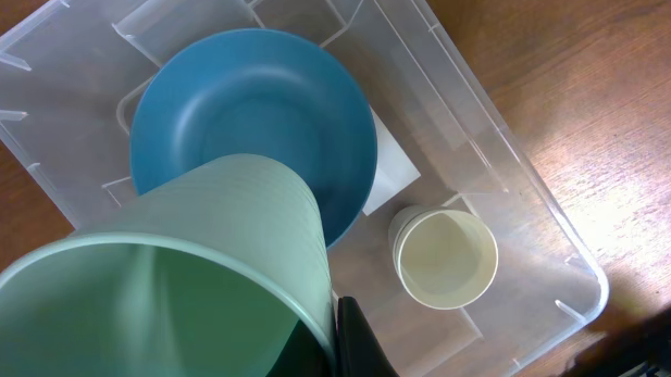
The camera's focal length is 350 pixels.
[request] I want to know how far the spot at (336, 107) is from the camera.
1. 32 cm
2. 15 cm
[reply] 1.
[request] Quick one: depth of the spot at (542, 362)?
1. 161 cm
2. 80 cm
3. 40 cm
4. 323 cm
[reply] 3.
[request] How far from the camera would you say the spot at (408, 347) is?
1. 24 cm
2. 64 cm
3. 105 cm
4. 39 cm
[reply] 4.
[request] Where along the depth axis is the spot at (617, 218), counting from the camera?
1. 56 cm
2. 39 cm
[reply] 2.
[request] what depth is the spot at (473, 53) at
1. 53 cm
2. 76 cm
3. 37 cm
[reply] 3.
